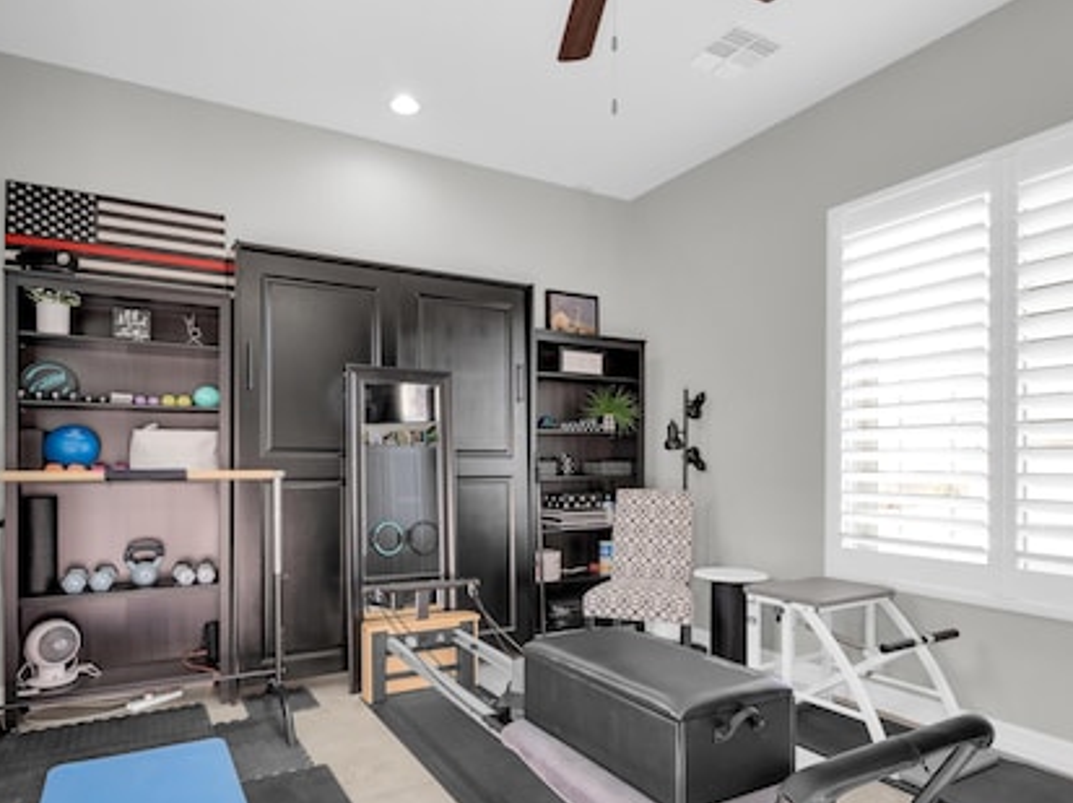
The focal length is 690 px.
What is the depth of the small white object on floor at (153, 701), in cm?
338.5
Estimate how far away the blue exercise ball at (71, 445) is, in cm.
324.8
